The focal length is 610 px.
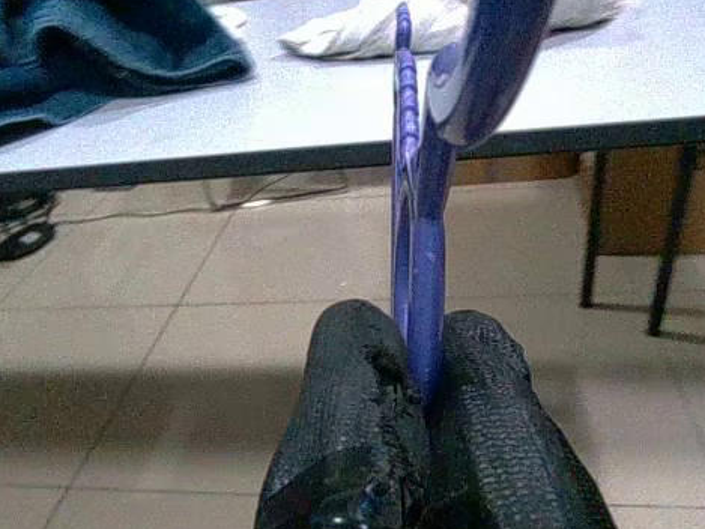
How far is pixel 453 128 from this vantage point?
63 millimetres

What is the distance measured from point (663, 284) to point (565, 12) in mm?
794

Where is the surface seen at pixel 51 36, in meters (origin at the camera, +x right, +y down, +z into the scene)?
(-0.262, -0.198, 0.533)

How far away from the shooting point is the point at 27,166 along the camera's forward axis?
44.4cm

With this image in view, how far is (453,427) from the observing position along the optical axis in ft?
0.225

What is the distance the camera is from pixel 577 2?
0.529m

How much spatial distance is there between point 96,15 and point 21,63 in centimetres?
7.8

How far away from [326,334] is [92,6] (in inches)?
22.57

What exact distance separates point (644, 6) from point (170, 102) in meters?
0.476

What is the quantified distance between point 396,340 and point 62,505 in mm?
1175

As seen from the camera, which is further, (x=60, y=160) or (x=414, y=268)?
(x=60, y=160)

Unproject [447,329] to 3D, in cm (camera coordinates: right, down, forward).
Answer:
(1.4, 0.9, 8.7)

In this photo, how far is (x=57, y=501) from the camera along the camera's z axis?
3.477 ft

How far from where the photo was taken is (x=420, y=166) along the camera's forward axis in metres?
0.081

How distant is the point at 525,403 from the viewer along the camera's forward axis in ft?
0.230

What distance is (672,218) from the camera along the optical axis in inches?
42.93

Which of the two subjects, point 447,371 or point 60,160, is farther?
point 60,160

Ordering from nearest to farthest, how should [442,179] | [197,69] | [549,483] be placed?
[549,483], [442,179], [197,69]

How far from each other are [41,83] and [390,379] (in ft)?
1.935

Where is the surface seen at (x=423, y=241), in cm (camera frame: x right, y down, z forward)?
(1.0, -0.3, 8.5)

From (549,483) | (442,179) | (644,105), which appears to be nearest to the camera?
(549,483)

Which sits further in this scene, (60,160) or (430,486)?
(60,160)

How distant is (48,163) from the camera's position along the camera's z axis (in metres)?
0.444
